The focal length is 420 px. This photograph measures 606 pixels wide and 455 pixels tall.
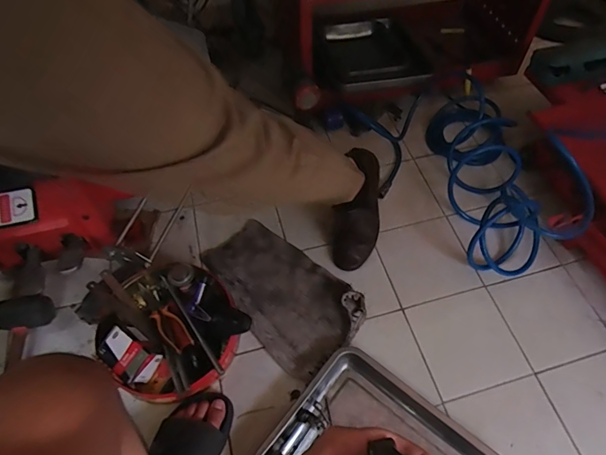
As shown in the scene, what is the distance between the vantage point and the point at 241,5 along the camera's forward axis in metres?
1.29

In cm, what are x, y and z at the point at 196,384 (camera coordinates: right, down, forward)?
(-19.1, 28.0, 76.2)

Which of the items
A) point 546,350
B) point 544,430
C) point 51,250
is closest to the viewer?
point 544,430

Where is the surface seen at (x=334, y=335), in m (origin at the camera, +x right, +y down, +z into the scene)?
(0.064, 0.219, 0.850)

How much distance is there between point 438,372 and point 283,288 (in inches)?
14.09

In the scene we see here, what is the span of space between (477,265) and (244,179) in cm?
62.7

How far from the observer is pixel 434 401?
2.582ft

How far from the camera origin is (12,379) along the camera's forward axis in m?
0.35

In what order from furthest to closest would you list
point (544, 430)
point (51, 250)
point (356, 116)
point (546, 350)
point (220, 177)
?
1. point (356, 116)
2. point (51, 250)
3. point (546, 350)
4. point (544, 430)
5. point (220, 177)

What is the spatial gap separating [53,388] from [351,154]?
26.39 inches

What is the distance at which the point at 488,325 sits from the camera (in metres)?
0.86

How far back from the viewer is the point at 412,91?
1.22 m

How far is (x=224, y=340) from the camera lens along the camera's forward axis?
80.6 centimetres

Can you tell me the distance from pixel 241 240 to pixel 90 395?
65.6cm

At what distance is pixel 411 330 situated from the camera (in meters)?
0.87

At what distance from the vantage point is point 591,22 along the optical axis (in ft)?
4.78

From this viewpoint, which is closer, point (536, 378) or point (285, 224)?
point (536, 378)

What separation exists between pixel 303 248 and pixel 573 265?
0.63 meters

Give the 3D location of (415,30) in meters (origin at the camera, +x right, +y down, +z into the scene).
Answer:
(0.360, -0.629, 1.336)

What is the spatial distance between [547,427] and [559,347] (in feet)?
0.55

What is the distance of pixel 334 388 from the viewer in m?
0.80

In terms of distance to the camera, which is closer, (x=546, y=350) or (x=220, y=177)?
(x=220, y=177)

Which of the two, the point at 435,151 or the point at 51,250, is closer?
the point at 51,250
